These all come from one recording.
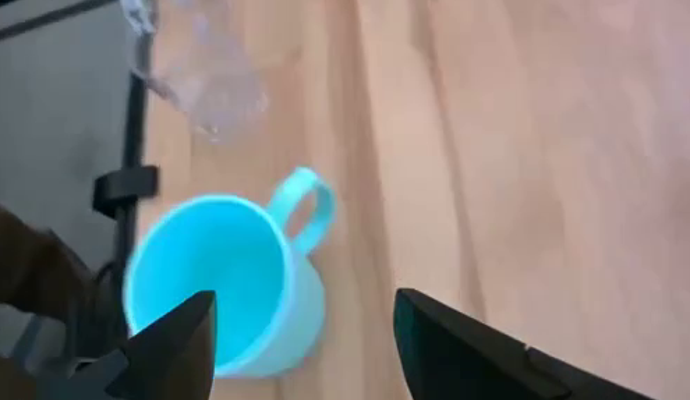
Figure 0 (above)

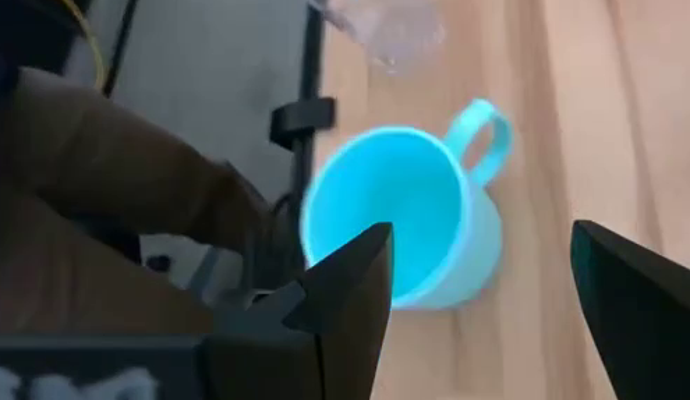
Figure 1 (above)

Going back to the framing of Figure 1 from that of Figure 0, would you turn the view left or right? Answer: left
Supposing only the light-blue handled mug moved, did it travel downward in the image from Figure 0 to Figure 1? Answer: no
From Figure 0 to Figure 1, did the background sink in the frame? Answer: no
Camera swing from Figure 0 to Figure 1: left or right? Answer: left
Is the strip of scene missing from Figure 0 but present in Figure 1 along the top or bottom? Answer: bottom
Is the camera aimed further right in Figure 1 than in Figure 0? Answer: no
